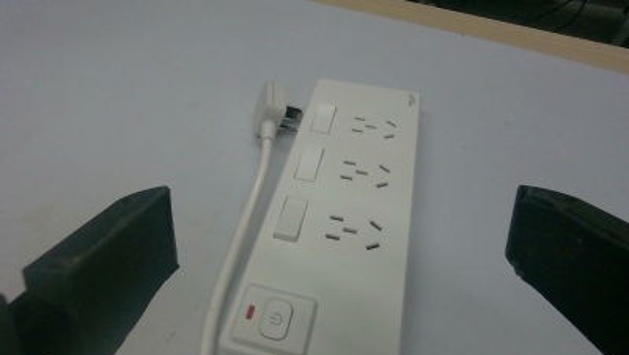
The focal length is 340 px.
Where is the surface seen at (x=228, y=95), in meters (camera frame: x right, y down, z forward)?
(-0.079, -0.076, 0.311)

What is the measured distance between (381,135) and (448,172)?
0.060m

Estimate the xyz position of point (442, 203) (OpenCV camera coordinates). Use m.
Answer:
(0.090, 0.018, 0.241)

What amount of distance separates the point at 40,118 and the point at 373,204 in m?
0.296

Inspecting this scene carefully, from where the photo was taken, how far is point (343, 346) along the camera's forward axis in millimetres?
163

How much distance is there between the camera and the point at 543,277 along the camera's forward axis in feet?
0.267

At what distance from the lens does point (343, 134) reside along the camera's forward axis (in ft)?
0.809

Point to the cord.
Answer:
[231,252]

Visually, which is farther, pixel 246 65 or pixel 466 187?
pixel 246 65

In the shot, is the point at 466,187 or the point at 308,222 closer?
the point at 308,222

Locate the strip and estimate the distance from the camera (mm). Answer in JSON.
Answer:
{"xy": [345, 215], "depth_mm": 206}

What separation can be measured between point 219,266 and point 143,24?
32.3 centimetres

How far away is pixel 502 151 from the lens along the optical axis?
0.270m

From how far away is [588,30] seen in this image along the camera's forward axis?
1.648 metres

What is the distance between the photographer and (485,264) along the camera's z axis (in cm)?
21.4

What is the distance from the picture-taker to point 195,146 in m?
0.272

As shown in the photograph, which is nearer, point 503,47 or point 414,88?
point 414,88

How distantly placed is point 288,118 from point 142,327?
0.567 feet

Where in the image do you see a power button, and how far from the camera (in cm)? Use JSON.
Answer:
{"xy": [277, 321], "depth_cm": 16.7}

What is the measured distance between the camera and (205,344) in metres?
0.175
